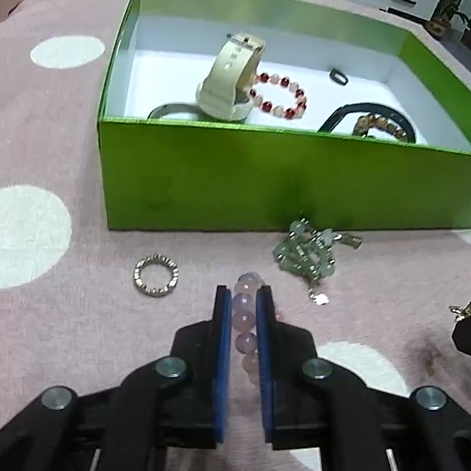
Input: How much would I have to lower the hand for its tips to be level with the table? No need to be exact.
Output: 5 centimetres
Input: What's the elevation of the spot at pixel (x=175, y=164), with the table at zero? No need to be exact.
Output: 5 centimetres
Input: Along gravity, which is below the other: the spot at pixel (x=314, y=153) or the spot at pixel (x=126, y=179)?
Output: The spot at pixel (x=126, y=179)
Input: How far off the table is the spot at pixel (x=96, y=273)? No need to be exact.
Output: 0 centimetres
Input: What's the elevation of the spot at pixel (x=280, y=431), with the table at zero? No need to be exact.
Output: 9 centimetres
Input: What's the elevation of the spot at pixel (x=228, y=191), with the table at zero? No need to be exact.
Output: 4 centimetres
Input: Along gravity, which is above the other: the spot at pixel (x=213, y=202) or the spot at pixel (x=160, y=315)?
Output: The spot at pixel (x=213, y=202)
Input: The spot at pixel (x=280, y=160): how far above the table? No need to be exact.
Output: 6 centimetres
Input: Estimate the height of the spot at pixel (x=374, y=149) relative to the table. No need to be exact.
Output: 7 centimetres
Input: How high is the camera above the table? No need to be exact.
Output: 16 centimetres
